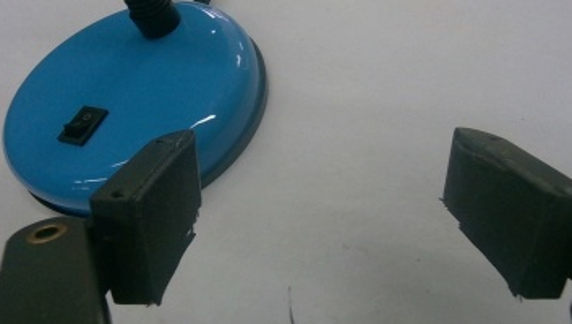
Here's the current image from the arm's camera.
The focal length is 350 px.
[request] what's the real distance the point at (62, 60) to the point at (208, 305)
Round it.
[reply] Around 16 cm
[request] Is it the point at (2, 154) or the point at (208, 305) that's farther from the camera?
[reply] The point at (2, 154)
[request] Camera distance of the point at (328, 133)? Round it.
[reply] Around 17 cm
[request] Find which of the point at (96, 146) and the point at (472, 230) lies farther from the camera.
[reply] The point at (96, 146)
[request] For the log: distance between the point at (96, 146) and the point at (472, 230)? Round it.
[reply] Around 15 cm
[request] Compute the depth of the point at (255, 89) in camera coordinates. Round it.
[reply] Around 18 cm
[request] Is the point at (62, 60) at less than 8.8 cm from the camera? Yes or no?
[reply] No
